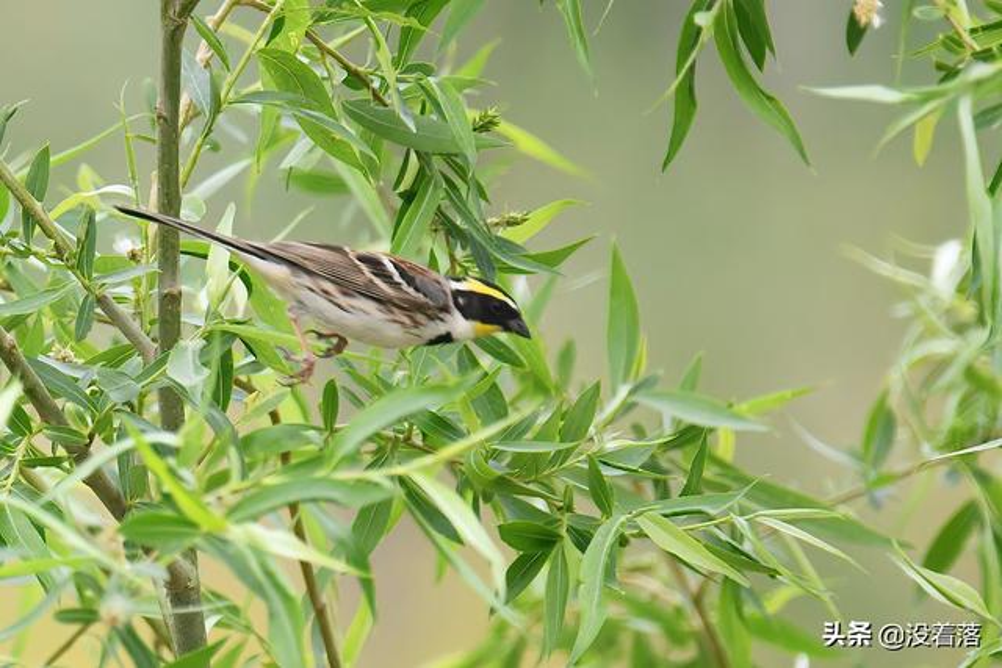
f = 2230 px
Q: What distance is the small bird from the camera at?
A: 81.9 cm
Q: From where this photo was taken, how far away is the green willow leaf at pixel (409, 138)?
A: 68.6 cm
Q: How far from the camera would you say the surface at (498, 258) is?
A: 70.7 cm
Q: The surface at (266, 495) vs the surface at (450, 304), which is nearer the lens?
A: the surface at (266, 495)
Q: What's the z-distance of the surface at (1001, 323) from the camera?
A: 63.7 cm
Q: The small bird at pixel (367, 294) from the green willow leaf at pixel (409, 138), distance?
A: 14.2 cm
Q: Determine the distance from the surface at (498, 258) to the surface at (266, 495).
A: 16.5 cm
